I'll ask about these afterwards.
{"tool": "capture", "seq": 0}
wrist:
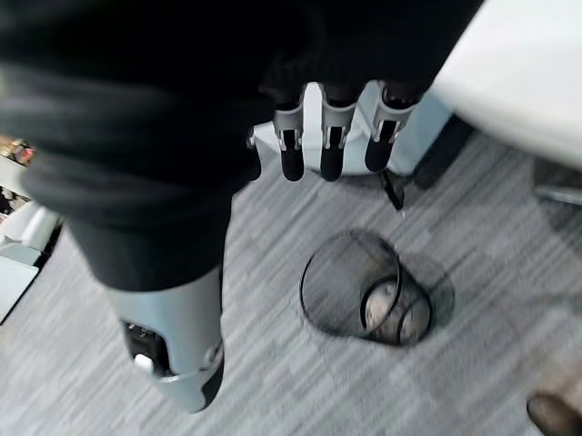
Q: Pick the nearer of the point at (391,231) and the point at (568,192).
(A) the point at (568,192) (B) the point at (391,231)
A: A
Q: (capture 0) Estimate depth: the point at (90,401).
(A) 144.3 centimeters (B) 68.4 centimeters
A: A
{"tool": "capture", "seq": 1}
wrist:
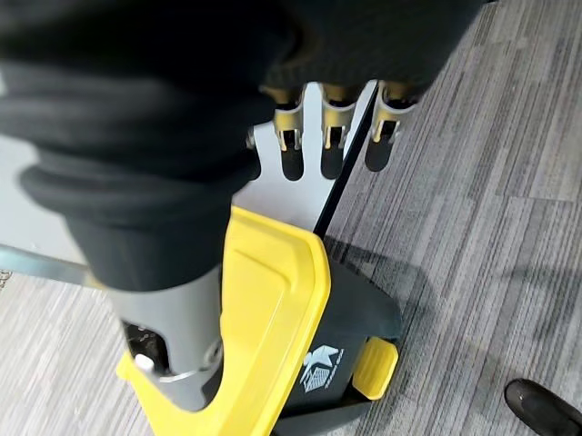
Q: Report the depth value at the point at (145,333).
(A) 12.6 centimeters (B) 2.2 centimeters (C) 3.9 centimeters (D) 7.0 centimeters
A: D
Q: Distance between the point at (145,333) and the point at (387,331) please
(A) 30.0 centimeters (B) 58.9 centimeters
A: B
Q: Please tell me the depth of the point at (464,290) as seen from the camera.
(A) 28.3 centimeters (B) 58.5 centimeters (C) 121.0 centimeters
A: B
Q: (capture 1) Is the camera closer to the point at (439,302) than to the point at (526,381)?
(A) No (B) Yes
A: A
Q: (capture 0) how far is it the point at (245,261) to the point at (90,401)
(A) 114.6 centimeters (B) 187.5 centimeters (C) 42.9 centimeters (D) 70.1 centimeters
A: A
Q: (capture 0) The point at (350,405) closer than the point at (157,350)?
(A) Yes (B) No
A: B
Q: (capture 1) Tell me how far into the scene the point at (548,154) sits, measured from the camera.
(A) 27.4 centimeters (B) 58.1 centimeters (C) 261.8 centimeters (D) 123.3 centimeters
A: B
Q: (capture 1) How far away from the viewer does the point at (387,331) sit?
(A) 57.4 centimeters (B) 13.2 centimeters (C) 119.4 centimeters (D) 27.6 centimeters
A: A
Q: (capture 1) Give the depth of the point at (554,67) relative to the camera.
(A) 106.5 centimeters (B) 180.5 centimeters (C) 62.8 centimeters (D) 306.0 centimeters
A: C
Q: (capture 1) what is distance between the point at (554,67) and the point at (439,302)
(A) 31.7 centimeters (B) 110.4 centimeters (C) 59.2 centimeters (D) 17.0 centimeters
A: C
